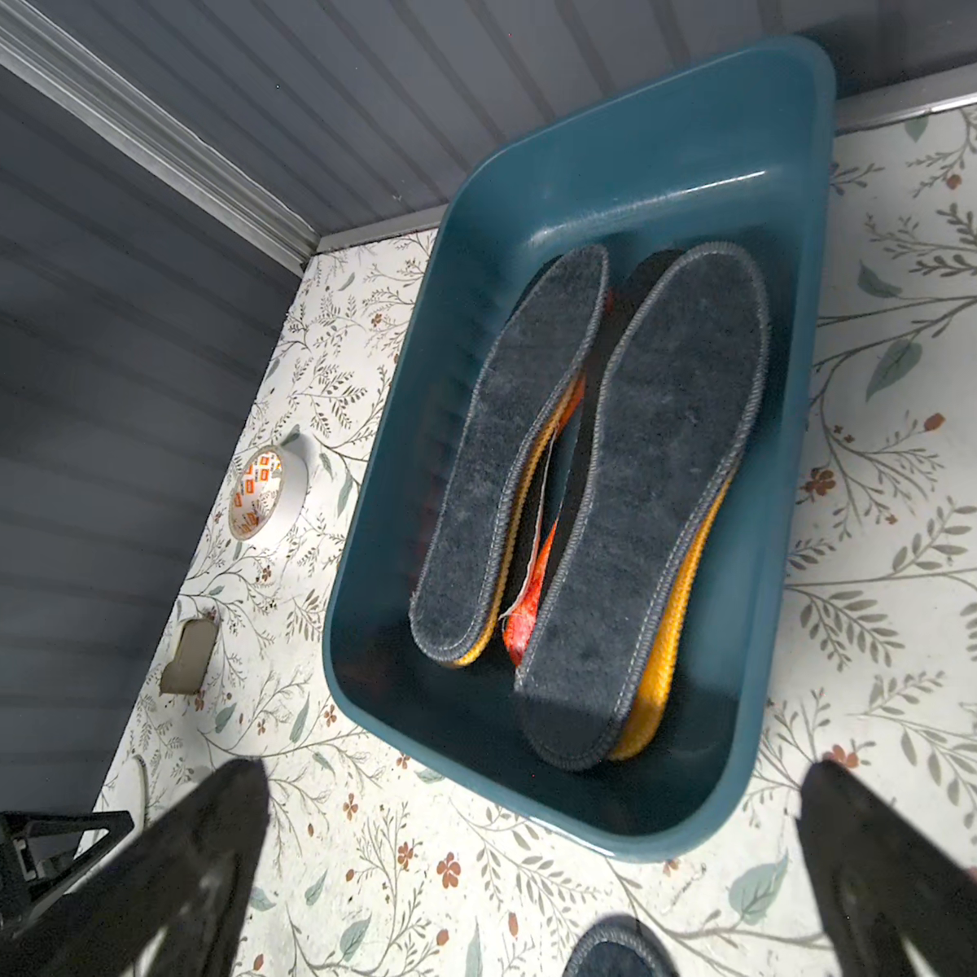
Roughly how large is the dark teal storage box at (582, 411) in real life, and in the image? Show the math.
Actual size ≈ 34.5 cm
Opposite edges: (522, 813), (631, 91)
Size in the image = √((631 − 522)² + (813 − 91)²) = 730 px
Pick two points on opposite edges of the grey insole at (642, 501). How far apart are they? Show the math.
Actual size ≈ 26.0 cm
Opposite edges: (551, 762), (733, 244)
Size in the image = √((733 − 551)² + (762 − 244)²) = 549 px
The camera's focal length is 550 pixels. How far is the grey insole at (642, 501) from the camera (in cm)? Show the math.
Distance from the camera = focal length × actual size / size in the image = 550 × 26.0 / 549 = 26.0 cm
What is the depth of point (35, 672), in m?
0.580
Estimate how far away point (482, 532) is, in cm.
31.4
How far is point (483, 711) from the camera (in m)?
0.315
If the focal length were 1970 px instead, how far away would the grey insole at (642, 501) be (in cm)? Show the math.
Distance from the camera = focal length × actual size / size in the image = 1970 × 26.0 / 549 = 93.3 cm
